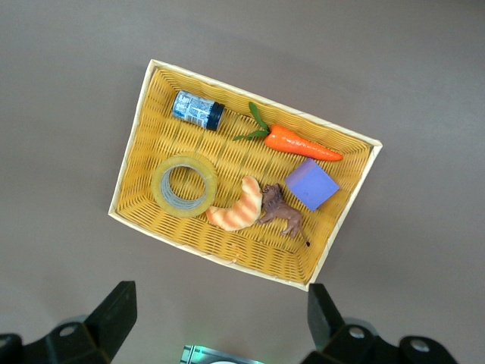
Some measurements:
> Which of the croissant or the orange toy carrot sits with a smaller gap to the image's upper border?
The orange toy carrot
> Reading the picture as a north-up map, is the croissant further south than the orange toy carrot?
Yes
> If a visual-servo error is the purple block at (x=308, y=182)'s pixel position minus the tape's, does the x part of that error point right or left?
Right
